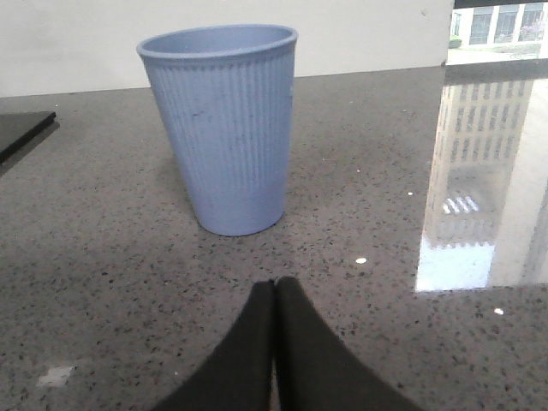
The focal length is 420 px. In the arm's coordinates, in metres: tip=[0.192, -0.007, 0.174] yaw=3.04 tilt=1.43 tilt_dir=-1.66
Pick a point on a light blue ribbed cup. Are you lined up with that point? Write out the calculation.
Light blue ribbed cup: pixel (223, 128)
Where the gripper would land if it went straight down: below the picture
Gap right in the picture ≈ -0.023 m
Gap up in the picture ≈ 0.106 m
Picture right, in the arm's axes = (cos(yaw), sin(yaw)) = (cos(3.04), sin(3.04)) = (-0.995, 0.101)
Picture up, in the arm's axes = (-sin(yaw), cos(yaw)) = (-0.101, -0.995)
Move = gap right × picture right + gap up × picture up = -0.023 × (-0.995, 0.101) + 0.106 × (-0.101, -0.995) = (0.012, -0.108) m
Target = tip + move = (0.192, -0.007) + (0.012, -0.108) = (0.204, -0.115) m
Length of the move = √(0.012² + (-0.108)²) = 0.109 m
Lined up (within 0.02 m)? 0.109 ≥ 0.02, so no
